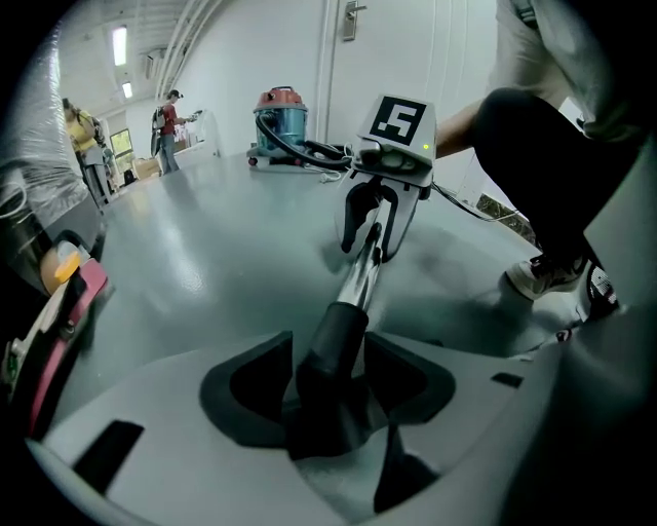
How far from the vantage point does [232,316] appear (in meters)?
0.170

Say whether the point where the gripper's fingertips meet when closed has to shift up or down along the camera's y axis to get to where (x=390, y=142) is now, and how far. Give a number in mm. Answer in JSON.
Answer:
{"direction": "up", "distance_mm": 180}

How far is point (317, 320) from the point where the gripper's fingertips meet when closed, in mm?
76

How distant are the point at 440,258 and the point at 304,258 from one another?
0.927ft

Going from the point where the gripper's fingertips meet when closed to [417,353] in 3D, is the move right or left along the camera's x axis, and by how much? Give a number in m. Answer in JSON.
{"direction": "right", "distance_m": 0.030}

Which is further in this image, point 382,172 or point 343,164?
point 343,164

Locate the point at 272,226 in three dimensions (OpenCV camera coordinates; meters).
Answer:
(-0.122, -0.070, 0.320)

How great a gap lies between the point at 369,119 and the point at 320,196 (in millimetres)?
326

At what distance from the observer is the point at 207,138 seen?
1.580 metres

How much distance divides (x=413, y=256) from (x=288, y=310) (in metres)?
0.249

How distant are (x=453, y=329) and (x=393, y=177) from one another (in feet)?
0.732

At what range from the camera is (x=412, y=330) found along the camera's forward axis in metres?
0.177

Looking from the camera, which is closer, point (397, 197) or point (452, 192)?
point (397, 197)

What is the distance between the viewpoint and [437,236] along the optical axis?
0.354m

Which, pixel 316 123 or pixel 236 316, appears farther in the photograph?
pixel 316 123

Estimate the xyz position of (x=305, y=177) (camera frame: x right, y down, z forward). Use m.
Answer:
(-0.101, -0.352, 0.617)

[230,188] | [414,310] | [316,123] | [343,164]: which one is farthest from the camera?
[316,123]

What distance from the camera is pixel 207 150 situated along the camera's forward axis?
1655 millimetres

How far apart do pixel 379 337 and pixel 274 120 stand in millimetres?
1004

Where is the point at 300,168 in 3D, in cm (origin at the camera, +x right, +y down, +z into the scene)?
(-15.2, -47.7, 74.6)

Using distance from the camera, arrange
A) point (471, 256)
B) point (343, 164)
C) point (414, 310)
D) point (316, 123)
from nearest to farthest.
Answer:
point (414, 310)
point (471, 256)
point (343, 164)
point (316, 123)

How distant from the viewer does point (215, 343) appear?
142 mm

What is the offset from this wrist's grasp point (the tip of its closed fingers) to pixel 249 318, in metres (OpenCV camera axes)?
(-0.105, 0.021, 0.062)

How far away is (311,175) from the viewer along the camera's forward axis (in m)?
0.652

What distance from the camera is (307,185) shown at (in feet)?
1.750

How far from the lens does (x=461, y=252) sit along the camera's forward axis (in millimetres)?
316

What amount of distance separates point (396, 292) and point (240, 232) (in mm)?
315
